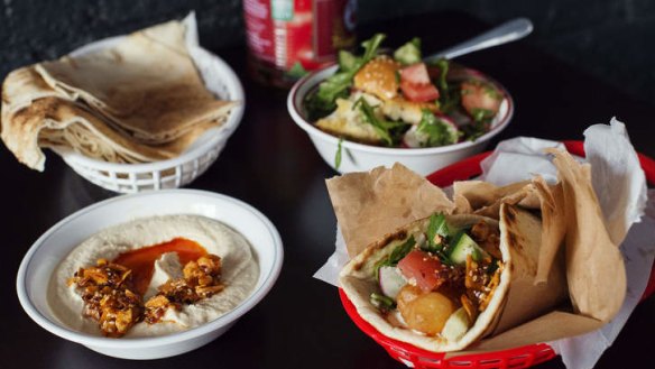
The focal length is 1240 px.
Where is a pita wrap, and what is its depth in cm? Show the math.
Pixel: (499, 300)
Edge pixels: (347, 293), (562, 268)
Size in pixels = sqrt((562 - 347)^2 + (293 - 268)^2) = 216 px
True size: about 12.5 cm
Depth = focal length * true size / size in pixels = 1240 * 12.5 / 216 = 71.8 cm
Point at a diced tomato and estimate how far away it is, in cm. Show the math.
Pixel: (422, 269)
Edge pixels: (404, 257), (441, 284)
Size in pixels = sqrt((441 - 404)^2 + (284 - 257)^2) = 46 px
True size: about 2.7 cm
Depth = focal length * true size / size in pixels = 1240 * 2.7 / 46 = 72.8 cm
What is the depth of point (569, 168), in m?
0.71
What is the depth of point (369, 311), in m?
0.71
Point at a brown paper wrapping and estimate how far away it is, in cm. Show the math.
Pixel: (557, 242)
Edge pixels: (329, 180), (625, 287)
Size in pixels = sqrt((625 - 329)^2 + (287 - 180)^2) = 315 px
True size: about 18.2 cm
Depth = focal length * true size / size in pixels = 1240 * 18.2 / 315 = 71.6 cm
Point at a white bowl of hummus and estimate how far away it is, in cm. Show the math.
Pixel: (169, 266)
Edge pixels: (19, 293), (282, 248)
Size in pixels = sqrt((282 - 19)^2 + (293 - 248)^2) = 267 px
True size: about 17.2 cm
Depth = focal length * true size / size in pixels = 1240 * 17.2 / 267 = 79.9 cm
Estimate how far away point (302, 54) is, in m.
1.08
